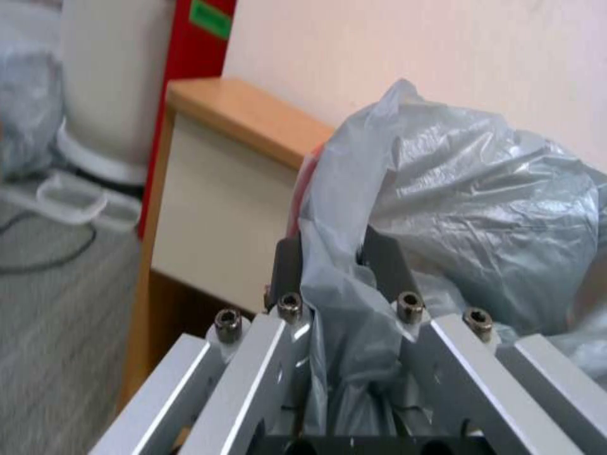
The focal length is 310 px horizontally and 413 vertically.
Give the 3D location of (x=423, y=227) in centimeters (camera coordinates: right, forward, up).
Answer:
(5.1, 13.2, 0.0)

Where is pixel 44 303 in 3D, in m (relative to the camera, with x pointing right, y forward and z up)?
(-0.515, 0.608, -0.113)

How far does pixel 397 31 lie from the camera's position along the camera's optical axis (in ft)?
1.996

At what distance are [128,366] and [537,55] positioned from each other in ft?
2.766

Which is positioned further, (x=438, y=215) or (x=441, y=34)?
(x=441, y=34)

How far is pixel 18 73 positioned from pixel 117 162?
0.271m

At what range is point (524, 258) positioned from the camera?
0.433 feet

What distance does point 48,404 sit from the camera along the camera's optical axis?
19.12 inches

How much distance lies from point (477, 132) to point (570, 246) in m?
0.056

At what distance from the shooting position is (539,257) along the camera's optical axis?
13.3cm

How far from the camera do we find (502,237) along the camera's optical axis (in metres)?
0.131

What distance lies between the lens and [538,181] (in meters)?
0.138

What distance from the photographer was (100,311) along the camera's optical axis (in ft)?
2.141

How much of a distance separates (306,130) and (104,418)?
47.9cm

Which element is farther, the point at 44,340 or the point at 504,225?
the point at 44,340

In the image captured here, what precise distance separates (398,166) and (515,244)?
0.057 meters

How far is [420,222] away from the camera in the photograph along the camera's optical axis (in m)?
0.133

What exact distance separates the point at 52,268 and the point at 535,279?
85.5cm

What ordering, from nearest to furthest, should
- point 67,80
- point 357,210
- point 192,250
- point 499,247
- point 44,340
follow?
point 357,210 < point 499,247 < point 192,250 < point 44,340 < point 67,80

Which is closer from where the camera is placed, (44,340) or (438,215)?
(438,215)

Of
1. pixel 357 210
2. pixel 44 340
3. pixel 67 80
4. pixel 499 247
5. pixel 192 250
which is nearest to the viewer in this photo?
pixel 357 210

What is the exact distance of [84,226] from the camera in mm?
819

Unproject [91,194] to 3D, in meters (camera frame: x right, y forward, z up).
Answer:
(-0.638, 0.921, 0.076)
